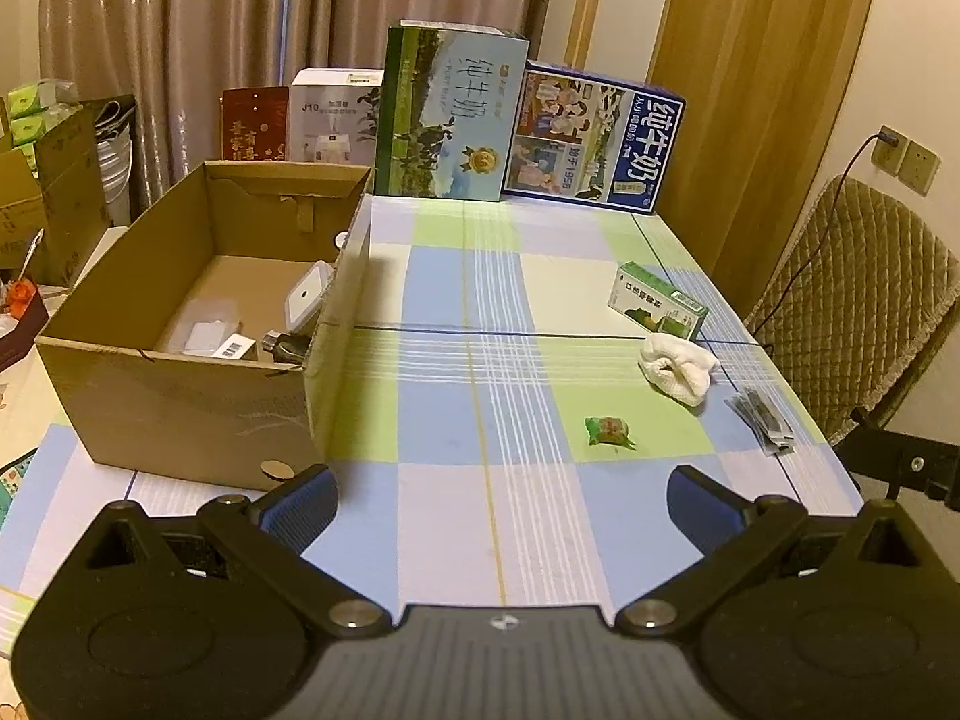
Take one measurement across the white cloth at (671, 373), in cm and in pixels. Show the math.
True span ~ 5.9 cm
Edge pixels: (663, 392), (688, 341)
Span in pixels = sqrt((688 - 663)**2 + (392 - 341)**2) = 57 px
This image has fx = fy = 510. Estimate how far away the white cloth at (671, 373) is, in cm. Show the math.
Distance from the camera = focal length * true span / span in pixels = 510 * 5.9 / 57 = 52.8 cm
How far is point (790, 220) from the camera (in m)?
1.072
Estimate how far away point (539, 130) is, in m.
0.768
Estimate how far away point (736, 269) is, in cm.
114.7
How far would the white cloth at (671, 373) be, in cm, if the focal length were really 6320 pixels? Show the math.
Distance from the camera = focal length * true span / span in pixels = 6320 * 5.9 / 57 = 654.2 cm
